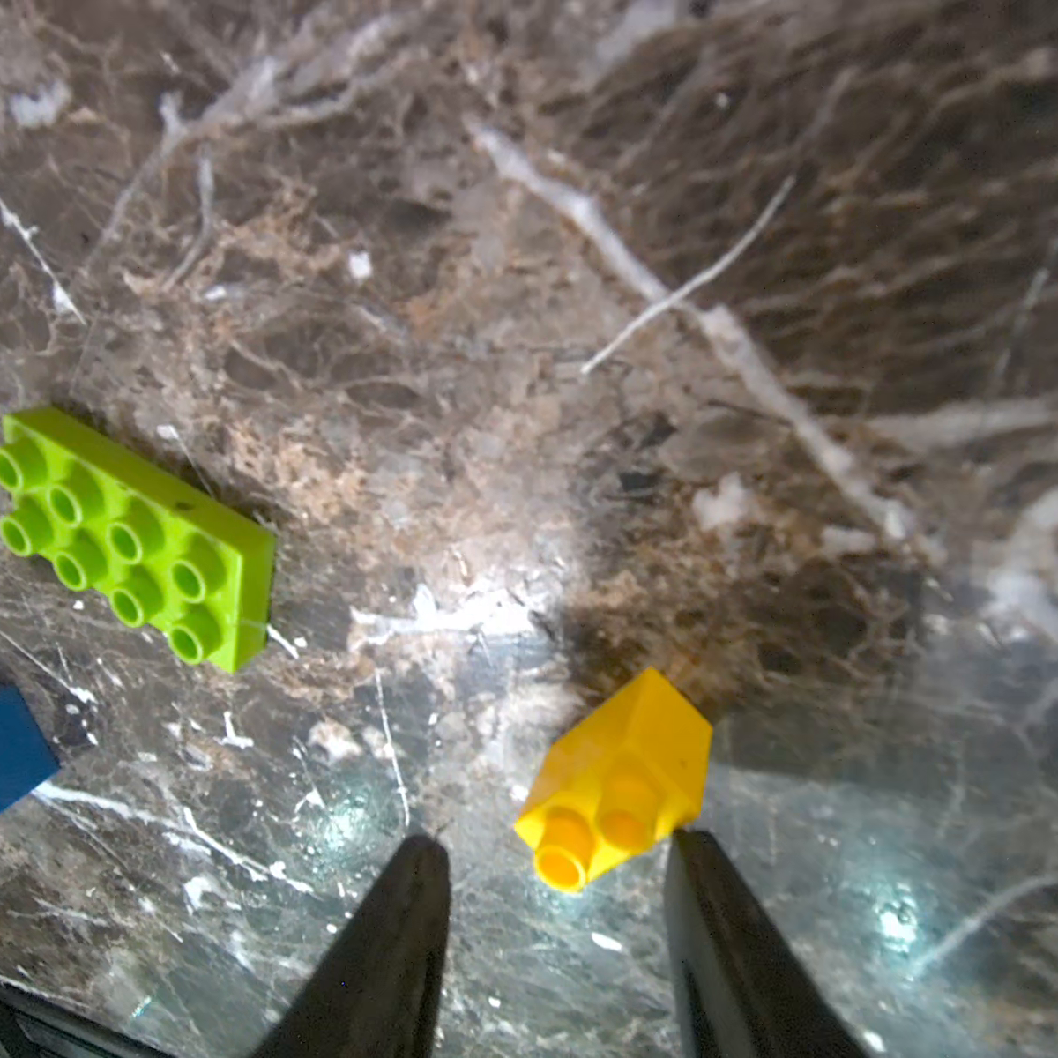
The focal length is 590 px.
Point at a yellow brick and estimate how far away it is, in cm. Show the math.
Pixel: (615, 778)
Edge pixels: (534, 856), (703, 716)
Span in the image = sqrt((703 - 534)^2 + (856 - 716)^2) = 219 px
Real span ≈ 3.6 cm
Distance from the camera = focal length * real span / span in the image = 590 * 3.6 / 219 = 9.7 cm
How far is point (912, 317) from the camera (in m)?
0.074
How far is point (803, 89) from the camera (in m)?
0.070
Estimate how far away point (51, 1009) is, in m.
0.305
